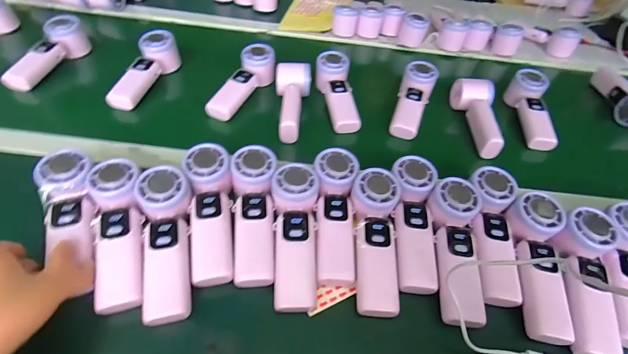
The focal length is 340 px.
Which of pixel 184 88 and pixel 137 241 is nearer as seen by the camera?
pixel 137 241

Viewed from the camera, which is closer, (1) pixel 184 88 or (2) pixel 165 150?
(2) pixel 165 150

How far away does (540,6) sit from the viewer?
964 mm

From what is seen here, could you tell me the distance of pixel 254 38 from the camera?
899mm

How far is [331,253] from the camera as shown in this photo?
37.9cm

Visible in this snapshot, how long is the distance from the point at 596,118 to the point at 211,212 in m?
0.802

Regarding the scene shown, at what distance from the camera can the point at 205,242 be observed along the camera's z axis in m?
0.373

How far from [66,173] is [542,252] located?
1.783 feet

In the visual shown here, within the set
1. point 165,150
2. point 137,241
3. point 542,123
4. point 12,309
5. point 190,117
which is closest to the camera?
point 12,309

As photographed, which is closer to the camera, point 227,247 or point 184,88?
point 227,247

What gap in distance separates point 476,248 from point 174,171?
35.8 cm

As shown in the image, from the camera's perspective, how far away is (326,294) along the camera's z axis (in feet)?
1.219

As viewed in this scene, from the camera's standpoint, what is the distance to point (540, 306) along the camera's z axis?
0.356 meters

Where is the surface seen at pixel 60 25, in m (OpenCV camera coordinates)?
(-0.458, -0.275, 0.619)

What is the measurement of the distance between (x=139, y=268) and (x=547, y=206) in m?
0.459

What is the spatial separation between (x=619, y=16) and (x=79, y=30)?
1262 mm

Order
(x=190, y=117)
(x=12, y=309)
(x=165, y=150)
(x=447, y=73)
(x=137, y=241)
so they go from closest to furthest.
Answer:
(x=12, y=309) < (x=137, y=241) < (x=165, y=150) < (x=447, y=73) < (x=190, y=117)

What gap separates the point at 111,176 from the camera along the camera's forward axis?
385 millimetres

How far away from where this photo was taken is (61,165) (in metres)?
0.386

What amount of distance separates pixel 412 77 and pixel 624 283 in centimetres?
41.1

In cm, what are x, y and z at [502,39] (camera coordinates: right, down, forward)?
(42.7, -31.2, 77.5)

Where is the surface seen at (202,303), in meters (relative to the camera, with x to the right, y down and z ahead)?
(-0.117, 0.132, 0.358)

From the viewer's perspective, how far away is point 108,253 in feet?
1.145
